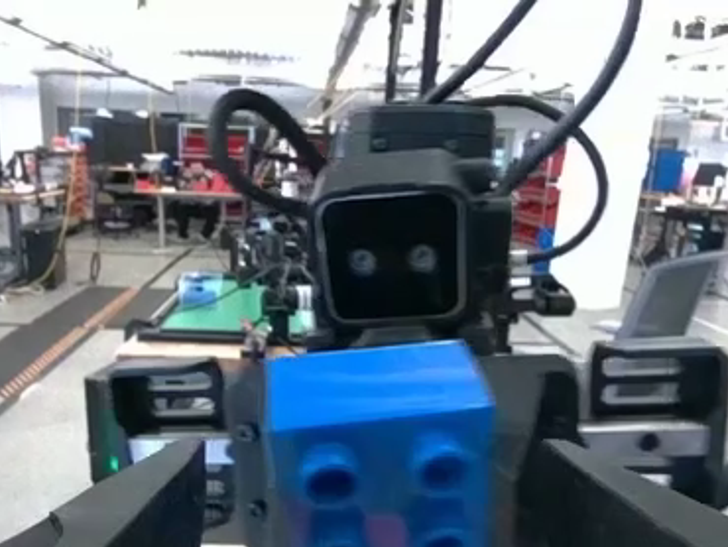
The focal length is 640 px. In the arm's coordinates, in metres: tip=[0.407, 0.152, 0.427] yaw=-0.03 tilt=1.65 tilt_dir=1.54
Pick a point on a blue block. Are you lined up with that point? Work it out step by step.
Blue block: pixel (376, 500)
Going straight down, the gripper lands at: (384, 510)
Error right in the image ~ -0.002 m
Error up in the image ~ -0.005 m
Image right, in the arm's axes = (cos(yaw), sin(yaw)) = (cos(-0.03), sin(-0.03)) = (1.000, -0.030)
Image up, in the arm's axes = (-sin(yaw), cos(yaw)) = (0.030, 1.000)
Move = error right * image right + error up * image up = -0.002 * (1.000, -0.030) + (-0.005) * (0.030, 1.000) = (-0.002, -0.005) m
Target = tip + move = (0.407, 0.152) + (-0.002, -0.005) = (0.405, 0.147) m
Distance to move = sqrt((-0.002)**2 + (-0.005)**2) = 0.005 m
Lined up (within 0.02 m)? 0.005 < 0.02, so yes
